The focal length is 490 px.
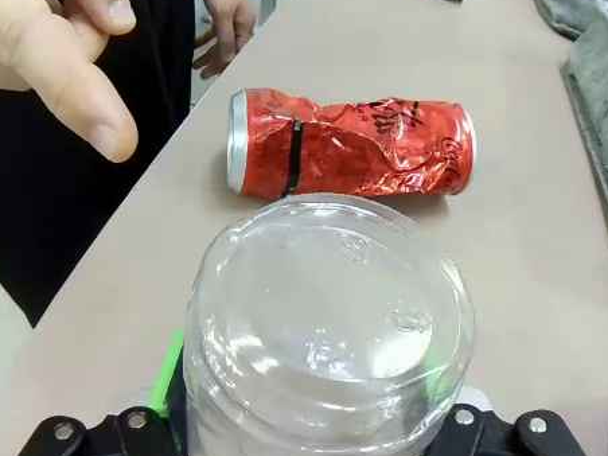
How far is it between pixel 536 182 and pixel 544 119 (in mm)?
86

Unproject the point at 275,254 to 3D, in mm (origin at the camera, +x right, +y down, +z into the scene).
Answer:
(-7, 7, 124)

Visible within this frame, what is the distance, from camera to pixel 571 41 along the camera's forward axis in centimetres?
47.6

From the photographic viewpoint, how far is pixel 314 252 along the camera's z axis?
0.126 meters

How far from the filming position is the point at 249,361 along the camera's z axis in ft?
0.345

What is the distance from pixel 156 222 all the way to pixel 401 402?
16.2cm

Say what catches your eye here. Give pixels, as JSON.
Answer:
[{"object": "clear bottle", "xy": [330, 324]}]

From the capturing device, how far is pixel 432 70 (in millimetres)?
364

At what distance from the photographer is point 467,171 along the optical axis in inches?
9.46

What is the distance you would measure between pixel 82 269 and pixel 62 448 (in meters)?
0.132

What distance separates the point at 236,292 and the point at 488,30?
441 mm

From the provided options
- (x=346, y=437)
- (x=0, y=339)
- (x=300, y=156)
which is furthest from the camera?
(x=0, y=339)

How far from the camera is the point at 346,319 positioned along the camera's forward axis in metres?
0.113

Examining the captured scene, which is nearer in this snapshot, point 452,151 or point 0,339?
point 452,151

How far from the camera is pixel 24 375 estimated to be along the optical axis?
16.9cm

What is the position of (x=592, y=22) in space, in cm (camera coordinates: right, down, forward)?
(26.3, -18.3, 35.8)

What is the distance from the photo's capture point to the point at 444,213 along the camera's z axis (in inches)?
10.36

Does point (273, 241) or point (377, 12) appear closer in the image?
point (273, 241)
